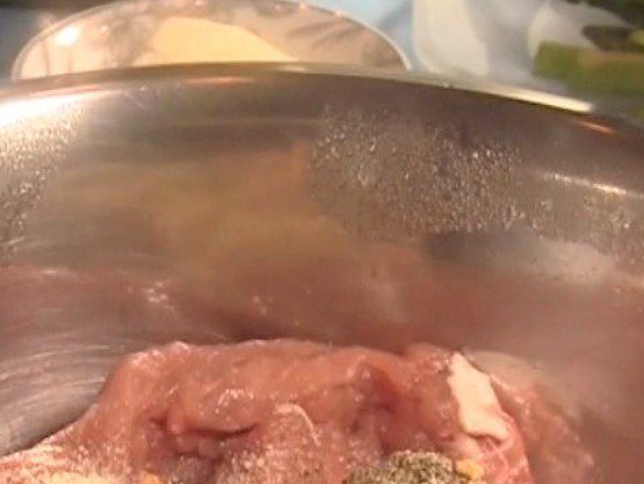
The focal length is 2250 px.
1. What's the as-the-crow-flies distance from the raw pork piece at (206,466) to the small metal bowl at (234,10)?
15.4 cm
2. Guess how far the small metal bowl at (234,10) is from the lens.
56.3 cm
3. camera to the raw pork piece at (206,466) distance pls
45.1 cm
